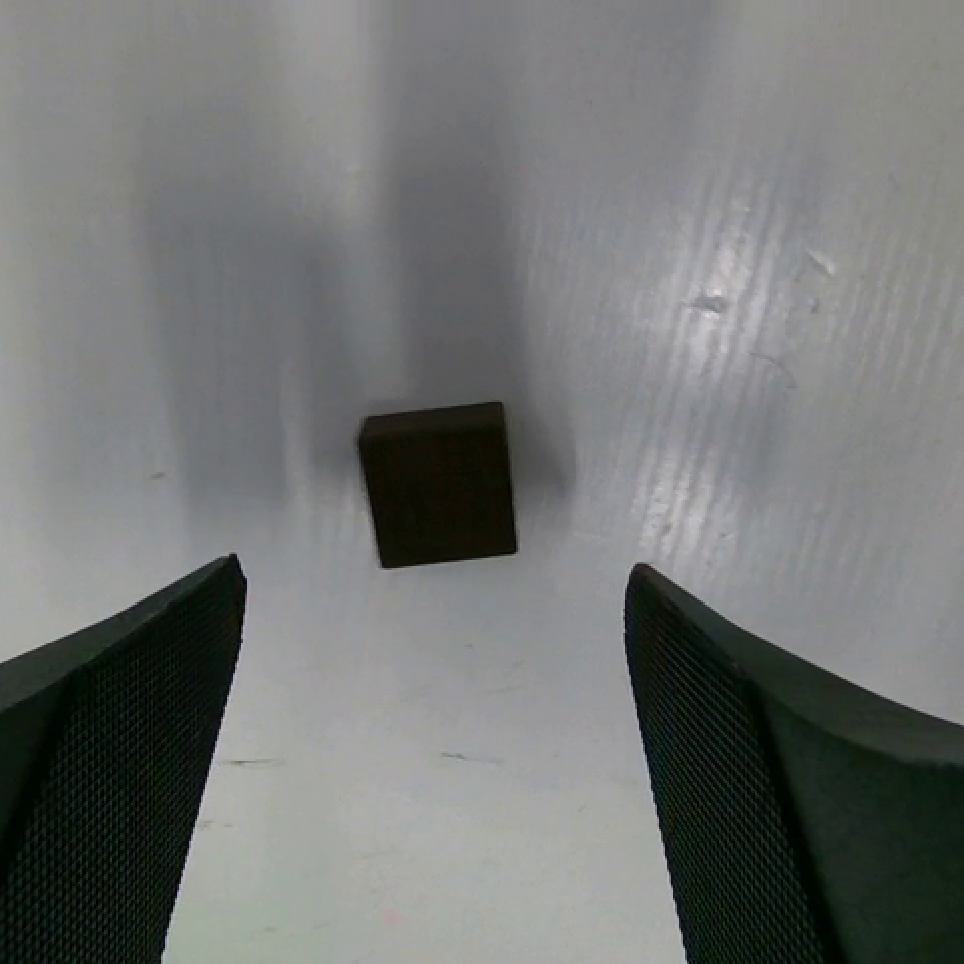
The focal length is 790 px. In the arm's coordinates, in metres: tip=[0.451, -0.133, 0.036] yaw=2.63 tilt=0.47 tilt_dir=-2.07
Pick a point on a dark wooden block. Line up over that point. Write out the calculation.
Dark wooden block: at (440, 485)
Where the gripper would land: (433, 546)
Offset right in the image: about 0.001 m
Offset up in the image: about 0.014 m
Image right, in the arm's axes = (cos(yaw), sin(yaw)) = (cos(2.63), sin(2.63)) = (-0.872, 0.490)
Image up, in the arm's axes = (-sin(yaw), cos(yaw)) = (-0.490, -0.872)
Move = offset right * image right + offset up * image up = 0.001 * (-0.872, 0.490) + 0.014 * (-0.490, -0.872) = (-0.008, -0.012) m
Goal = tip + move = (0.451, -0.133) + (-0.008, -0.012) = (0.443, -0.145) m
Length of the move = sqrt((-0.008)^2 + (-0.012)^2) = 0.014 m
Already lined up (within 0.02 m)? 0.014 < 0.02, so yes
